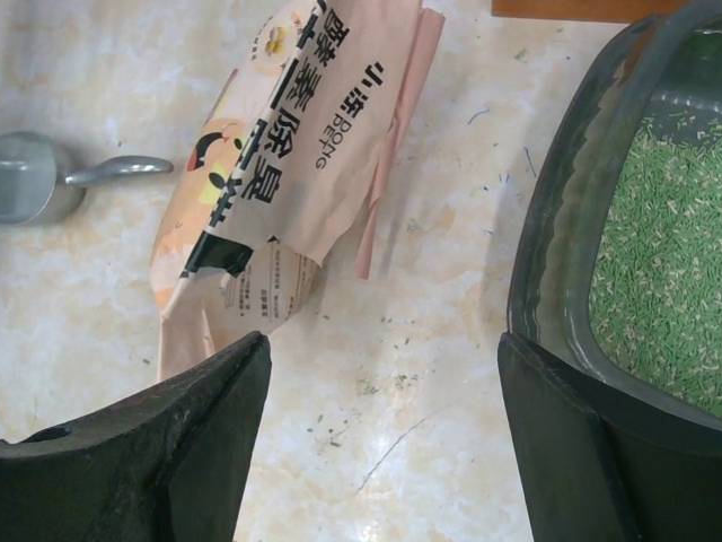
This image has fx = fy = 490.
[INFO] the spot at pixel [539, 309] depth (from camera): 266 mm
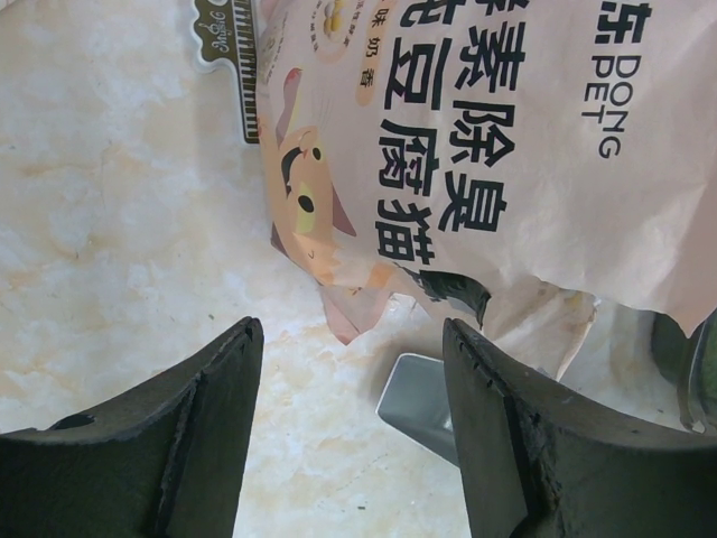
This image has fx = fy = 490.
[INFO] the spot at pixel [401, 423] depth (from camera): 396 mm
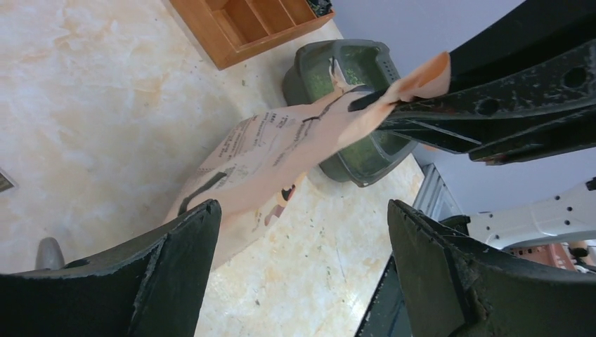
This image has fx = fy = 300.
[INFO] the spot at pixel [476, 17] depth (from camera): 674 mm
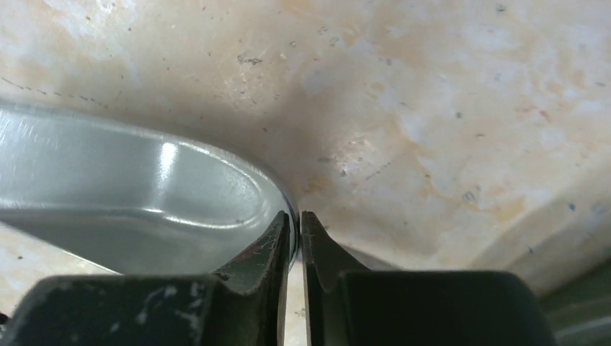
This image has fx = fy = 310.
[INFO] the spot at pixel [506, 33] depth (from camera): 146 mm
